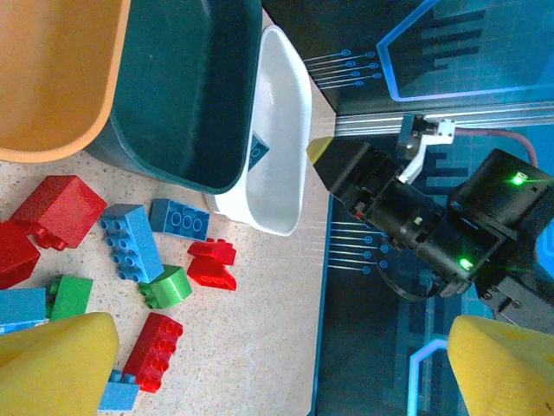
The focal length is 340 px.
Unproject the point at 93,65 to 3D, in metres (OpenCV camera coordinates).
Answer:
(-0.110, -0.085, 0.201)

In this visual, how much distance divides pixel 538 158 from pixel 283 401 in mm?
706

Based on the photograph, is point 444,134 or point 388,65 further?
point 388,65

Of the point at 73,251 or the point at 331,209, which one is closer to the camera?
the point at 73,251

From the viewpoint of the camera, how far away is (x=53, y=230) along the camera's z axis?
20.8cm

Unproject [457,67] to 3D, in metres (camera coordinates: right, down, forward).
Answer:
(0.329, -0.255, 0.608)

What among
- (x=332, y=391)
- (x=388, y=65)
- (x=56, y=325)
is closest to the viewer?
(x=56, y=325)

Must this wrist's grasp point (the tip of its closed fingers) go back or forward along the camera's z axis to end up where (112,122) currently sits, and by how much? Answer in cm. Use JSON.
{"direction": "forward", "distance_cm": 11.0}

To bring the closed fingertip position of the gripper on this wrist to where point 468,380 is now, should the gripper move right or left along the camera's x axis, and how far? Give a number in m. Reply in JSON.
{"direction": "right", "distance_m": 0.047}

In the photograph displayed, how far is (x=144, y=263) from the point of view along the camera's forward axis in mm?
275

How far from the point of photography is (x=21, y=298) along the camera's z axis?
186mm

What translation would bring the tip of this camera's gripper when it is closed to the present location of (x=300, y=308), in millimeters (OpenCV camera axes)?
(47, 168, 584)

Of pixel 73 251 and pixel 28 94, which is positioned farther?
pixel 73 251

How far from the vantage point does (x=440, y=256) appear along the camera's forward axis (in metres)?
0.311

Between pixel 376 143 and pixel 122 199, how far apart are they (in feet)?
2.278

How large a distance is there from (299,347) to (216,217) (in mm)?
402

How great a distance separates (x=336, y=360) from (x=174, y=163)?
66.9cm

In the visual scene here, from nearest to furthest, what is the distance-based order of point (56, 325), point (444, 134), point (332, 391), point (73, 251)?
point (56, 325), point (73, 251), point (444, 134), point (332, 391)

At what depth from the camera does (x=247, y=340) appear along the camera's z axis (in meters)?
0.491

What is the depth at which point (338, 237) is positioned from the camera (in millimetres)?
854

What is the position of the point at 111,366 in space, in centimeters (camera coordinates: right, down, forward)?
(-4.6, 4.4, 9.2)

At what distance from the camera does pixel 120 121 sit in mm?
280

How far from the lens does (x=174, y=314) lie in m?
0.352

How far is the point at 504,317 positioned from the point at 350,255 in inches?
21.48

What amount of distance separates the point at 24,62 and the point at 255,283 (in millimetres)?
383

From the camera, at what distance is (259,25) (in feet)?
1.174

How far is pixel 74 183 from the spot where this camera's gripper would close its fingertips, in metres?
0.191
